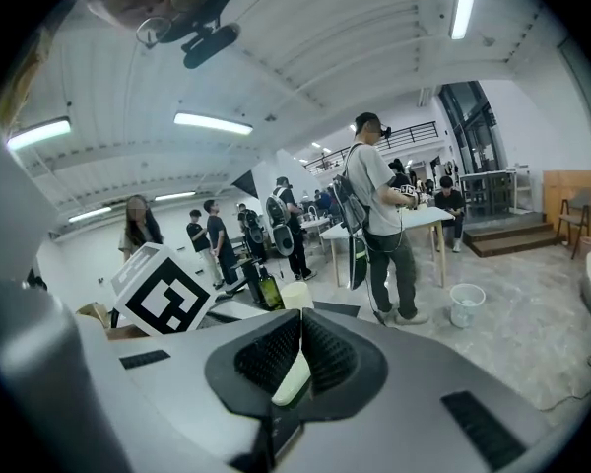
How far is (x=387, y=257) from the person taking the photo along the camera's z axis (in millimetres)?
1057

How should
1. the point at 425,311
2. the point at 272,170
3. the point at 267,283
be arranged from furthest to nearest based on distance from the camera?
the point at 272,170 > the point at 425,311 > the point at 267,283

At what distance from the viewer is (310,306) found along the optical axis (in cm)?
43.1

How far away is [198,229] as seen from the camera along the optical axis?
3.099 metres

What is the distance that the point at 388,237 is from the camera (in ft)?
3.042

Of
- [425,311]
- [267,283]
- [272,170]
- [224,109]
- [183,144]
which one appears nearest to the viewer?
[267,283]

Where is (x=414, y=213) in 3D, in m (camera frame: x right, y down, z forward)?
(1.457, -0.280, 1.504)

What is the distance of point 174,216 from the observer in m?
4.165

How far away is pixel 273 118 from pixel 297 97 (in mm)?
517

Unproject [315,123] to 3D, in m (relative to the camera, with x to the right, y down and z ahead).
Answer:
(0.402, -2.345, 2.604)

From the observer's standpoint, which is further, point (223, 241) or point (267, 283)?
point (223, 241)

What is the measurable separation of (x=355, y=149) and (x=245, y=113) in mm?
2285

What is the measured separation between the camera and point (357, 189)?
3.182 ft

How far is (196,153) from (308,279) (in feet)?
10.623

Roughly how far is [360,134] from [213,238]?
2.581 meters

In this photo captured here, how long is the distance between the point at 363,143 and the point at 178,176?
4.487 meters

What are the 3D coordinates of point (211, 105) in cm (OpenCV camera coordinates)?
(-126.9, -191.7, 159.0)

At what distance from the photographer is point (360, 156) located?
855 millimetres

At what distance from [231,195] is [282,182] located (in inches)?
148.64

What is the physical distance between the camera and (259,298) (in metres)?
0.611

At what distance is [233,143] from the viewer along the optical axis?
2773mm

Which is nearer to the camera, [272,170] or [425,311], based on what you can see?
[425,311]

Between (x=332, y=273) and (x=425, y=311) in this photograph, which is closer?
(x=425, y=311)
